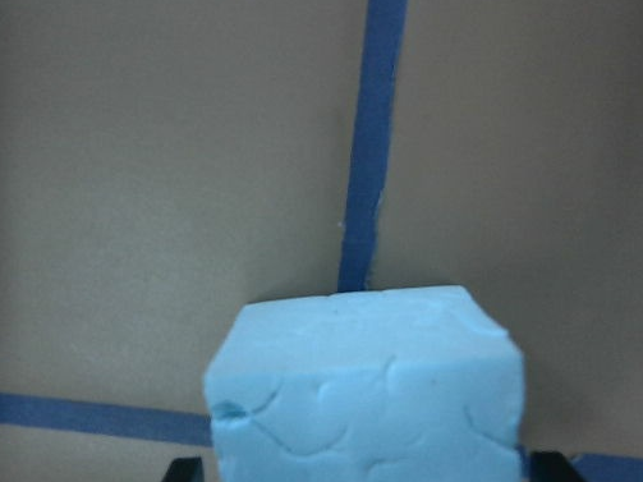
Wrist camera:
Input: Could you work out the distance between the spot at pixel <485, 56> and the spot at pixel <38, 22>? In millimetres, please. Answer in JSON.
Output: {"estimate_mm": 118}
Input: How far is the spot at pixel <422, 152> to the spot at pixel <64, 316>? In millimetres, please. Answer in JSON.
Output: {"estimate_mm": 111}
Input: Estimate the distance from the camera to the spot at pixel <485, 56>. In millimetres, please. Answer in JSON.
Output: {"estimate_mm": 155}
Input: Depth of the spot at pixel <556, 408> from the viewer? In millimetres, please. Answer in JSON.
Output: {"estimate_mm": 168}
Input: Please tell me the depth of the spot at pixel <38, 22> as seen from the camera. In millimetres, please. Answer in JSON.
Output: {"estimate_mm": 159}
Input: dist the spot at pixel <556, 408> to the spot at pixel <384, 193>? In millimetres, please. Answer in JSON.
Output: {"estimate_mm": 79}
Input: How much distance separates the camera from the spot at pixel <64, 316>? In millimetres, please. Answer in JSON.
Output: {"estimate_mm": 171}
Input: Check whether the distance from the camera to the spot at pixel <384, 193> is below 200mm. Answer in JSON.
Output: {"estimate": true}
